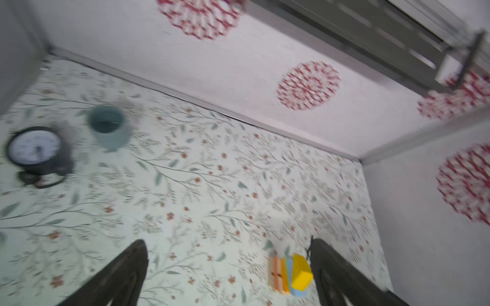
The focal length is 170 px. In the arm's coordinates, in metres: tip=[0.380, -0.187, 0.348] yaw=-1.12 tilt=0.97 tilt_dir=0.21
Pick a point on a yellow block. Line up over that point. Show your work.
Yellow block: pixel (302, 270)
Where the gripper would land: (176, 246)
Gap right in the picture ≈ 0.227 m
Gap up in the picture ≈ -0.041 m
Picture right, in the arm's axes = (cos(yaw), sin(yaw)) = (cos(-1.12), sin(-1.12)) = (0.436, -0.900)
Picture up, in the arm's axes = (-sin(yaw), cos(yaw)) = (0.900, 0.436)
Move = gap right · picture right + gap up · picture up = 0.227 · (0.436, -0.900) + (-0.041) · (0.900, 0.436) = (0.062, -0.222) m
Target = tip + move = (0.380, -0.187) + (0.062, -0.222) = (0.442, -0.409) m
Distance to move = √(0.062² + (-0.222)²) = 0.230 m
Lined up to begin with (within 0.02 m)? 0.230 ≥ 0.02, so no
